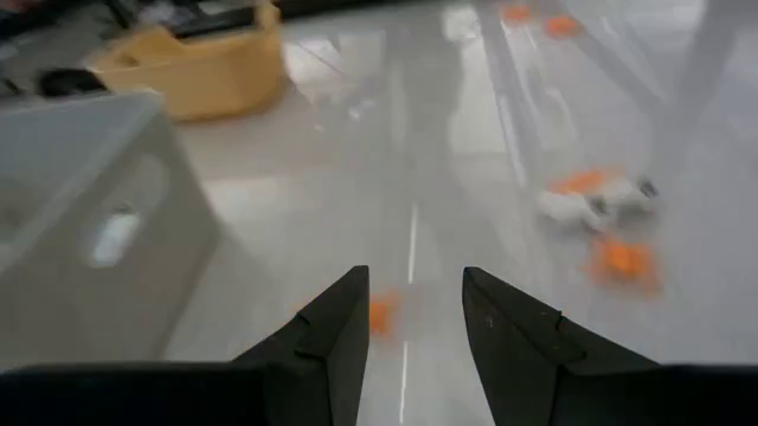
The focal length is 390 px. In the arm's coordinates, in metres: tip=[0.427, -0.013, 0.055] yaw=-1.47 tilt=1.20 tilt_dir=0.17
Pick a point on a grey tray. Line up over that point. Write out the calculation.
Grey tray: at (82, 237)
Going straight down, the gripper lands at: (434, 375)
Offset right in the picture ≈ -0.119 m
Offset up in the picture ≈ 0.028 m
Picture right, in the arm's axes = (cos(yaw), sin(yaw)) = (cos(-1.47), sin(-1.47)) = (0.101, -0.995)
Picture up, in the arm's axes = (-sin(yaw), cos(yaw)) = (0.995, 0.101)
Move = offset right · picture right + offset up · picture up = -0.119 · (0.101, -0.995) + 0.028 · (0.995, 0.101) = (0.016, 0.121) m
Target = tip + move = (0.427, -0.013) + (0.016, 0.121) = (0.443, 0.108) m
Distance to move = √(0.016² + 0.121²) = 0.122 m
Lined up before moving (within 0.02 m)? 0.122 ≥ 0.02, so no
